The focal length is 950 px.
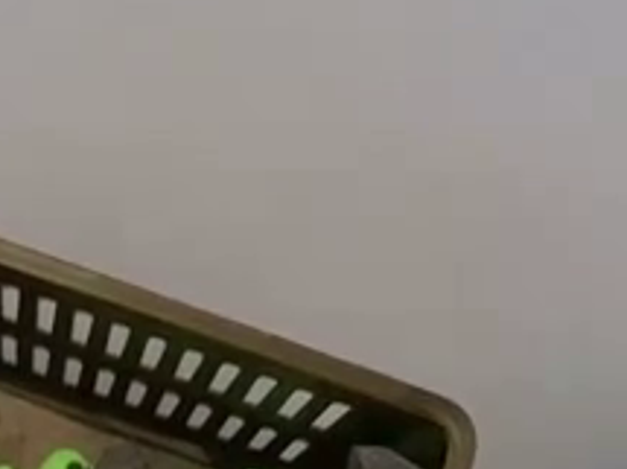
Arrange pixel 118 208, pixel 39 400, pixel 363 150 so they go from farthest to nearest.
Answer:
pixel 363 150
pixel 118 208
pixel 39 400

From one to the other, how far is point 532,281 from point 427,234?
27mm

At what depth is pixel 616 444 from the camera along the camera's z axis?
0.747 feet

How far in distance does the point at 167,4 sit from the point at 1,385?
0.333 feet

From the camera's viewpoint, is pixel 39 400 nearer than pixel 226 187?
Yes

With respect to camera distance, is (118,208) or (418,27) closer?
(118,208)

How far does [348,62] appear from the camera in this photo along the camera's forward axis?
240 mm

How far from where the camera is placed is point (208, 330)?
15.7cm

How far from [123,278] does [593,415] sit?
11.2 centimetres

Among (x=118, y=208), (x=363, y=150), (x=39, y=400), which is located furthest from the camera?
(x=363, y=150)

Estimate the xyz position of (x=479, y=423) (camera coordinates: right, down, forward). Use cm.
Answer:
(3.6, 4.3, 22.1)

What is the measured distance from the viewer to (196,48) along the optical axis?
0.231 meters

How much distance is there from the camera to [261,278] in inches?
8.56

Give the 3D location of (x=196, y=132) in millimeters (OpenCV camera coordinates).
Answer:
(-28, -24, 224)

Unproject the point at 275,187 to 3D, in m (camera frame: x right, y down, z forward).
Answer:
(-0.010, -0.011, 0.225)

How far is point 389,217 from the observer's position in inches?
9.07

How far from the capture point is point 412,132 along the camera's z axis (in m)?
0.239

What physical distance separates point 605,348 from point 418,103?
0.238ft

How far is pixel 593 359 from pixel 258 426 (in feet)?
0.294

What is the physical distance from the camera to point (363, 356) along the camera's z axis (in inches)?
8.59

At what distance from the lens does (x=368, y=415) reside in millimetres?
166

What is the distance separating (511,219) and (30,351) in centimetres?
12.0
